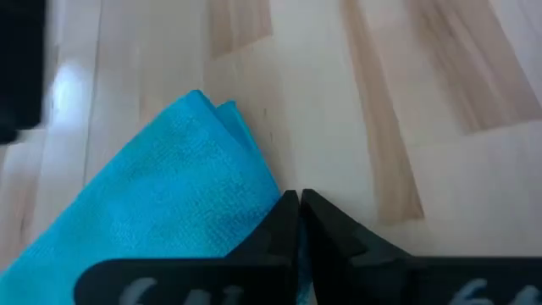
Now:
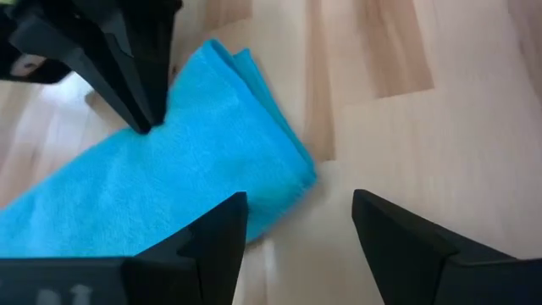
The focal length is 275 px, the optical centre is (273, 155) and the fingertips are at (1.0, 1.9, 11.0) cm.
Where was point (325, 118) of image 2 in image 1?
[398, 160]
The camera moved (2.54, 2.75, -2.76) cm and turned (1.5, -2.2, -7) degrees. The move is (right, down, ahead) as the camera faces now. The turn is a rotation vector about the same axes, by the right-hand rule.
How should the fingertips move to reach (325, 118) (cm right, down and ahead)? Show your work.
Same point in image 1: (398, 160)
Lens distortion: small
Corrected for the turn = (398, 160) rotated by (-1.5, 2.2, 7) degrees = (409, 184)
Shift in x = 409 - 325 = 84 px
Pixels from centre = 409 - 273 = 136 px
Depth = (focal length × move right - pixels from centre × move ahead) / shift = (275 × 2.54 - 136 × (-2.76)) / 84 = (698.5 - (-375.36)) / 84 = 1073.86 / 84 = 12.8 cm
Right of the camera = (x - centre x) × depth / focal length = (325 - 273) × 12.8 / 275 = 2.4 cm
Down from the camera = (y - centre y) × depth / focal length = (118 - 155) × 12.8 / 275 = -1.7 cm
From the fingertips = (right, down, depth) - fingertips = (2.4, -1.7, 12.8) - (1.0, 1.9, 11.0) = (1.4, -3.6, 1.8) cm
Between the fingers? no
